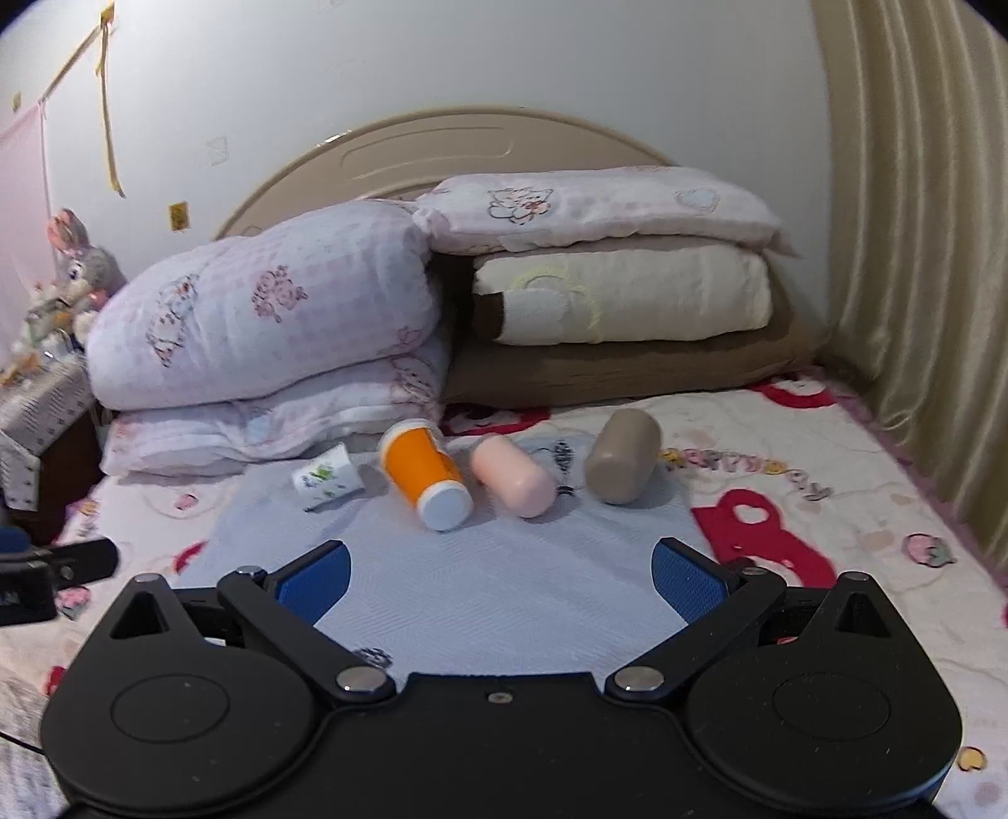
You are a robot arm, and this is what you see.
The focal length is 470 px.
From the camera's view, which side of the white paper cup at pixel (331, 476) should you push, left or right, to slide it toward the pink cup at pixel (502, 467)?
left
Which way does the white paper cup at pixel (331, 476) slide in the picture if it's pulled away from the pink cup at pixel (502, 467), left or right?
left
